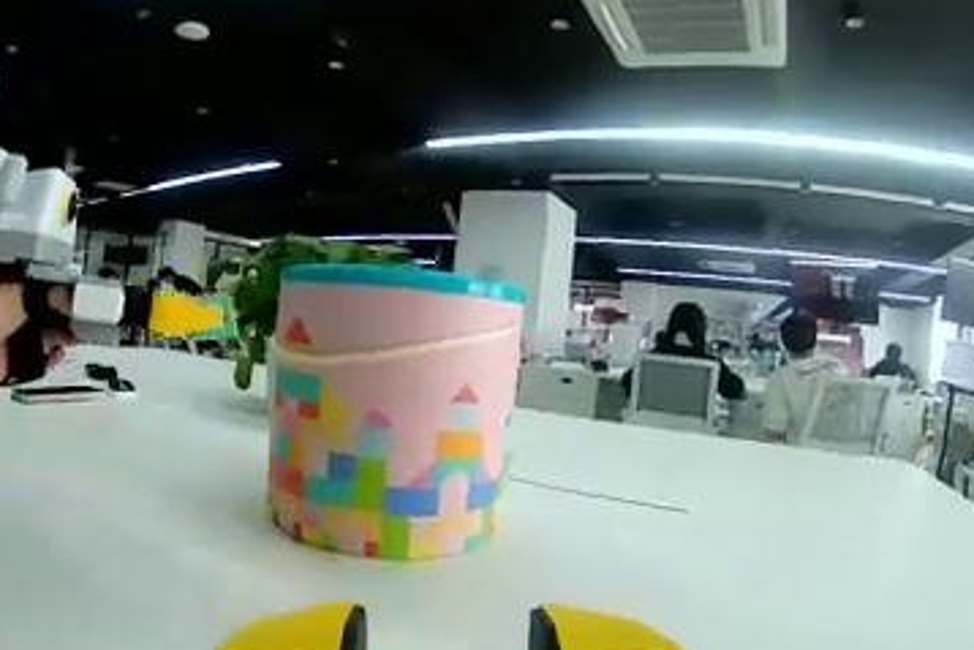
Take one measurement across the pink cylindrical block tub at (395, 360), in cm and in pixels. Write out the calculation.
True span: about 17.7 cm
Edge pixels: (269, 394), (504, 428)
Span in pixels = sqrt((504 - 269)^2 + (428 - 394)^2) = 237 px
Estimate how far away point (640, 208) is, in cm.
547.6
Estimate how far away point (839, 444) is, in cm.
195.7
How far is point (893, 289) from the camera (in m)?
4.540
